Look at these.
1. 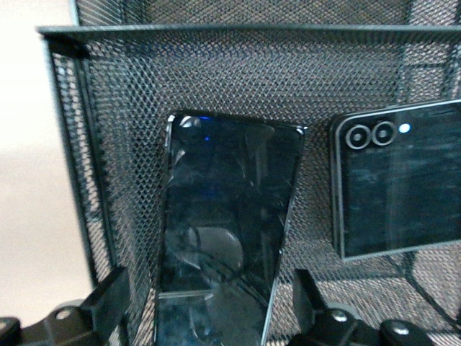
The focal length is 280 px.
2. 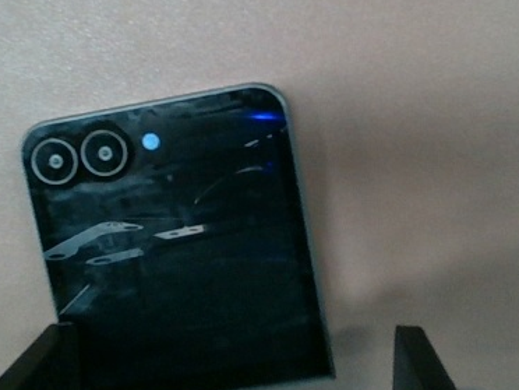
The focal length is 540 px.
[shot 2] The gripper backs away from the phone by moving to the right.
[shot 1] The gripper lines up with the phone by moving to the right.
